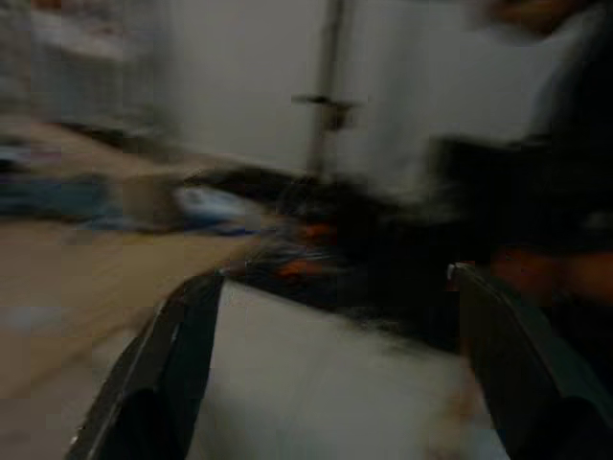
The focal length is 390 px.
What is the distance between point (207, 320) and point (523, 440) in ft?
0.23

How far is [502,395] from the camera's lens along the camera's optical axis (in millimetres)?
79

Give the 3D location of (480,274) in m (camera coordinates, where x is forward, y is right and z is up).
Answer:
(0.096, 0.043, -0.012)

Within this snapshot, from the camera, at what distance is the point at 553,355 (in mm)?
71

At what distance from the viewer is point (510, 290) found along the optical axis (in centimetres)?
8.6

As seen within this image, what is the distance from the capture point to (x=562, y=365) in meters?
0.07

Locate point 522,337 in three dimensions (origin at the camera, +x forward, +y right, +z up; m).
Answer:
(0.075, 0.042, -0.022)

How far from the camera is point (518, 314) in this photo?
0.08m

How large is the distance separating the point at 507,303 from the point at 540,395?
2.0cm

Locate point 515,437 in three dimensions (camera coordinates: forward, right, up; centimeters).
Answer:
(7.4, 4.0, -4.1)

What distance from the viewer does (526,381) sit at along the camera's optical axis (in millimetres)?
72

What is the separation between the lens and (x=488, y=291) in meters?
0.09

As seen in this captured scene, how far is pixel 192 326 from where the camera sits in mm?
82

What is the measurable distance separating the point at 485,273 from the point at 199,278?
0.07m

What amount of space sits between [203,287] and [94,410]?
3.3 centimetres

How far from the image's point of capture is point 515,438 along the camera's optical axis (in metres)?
0.07
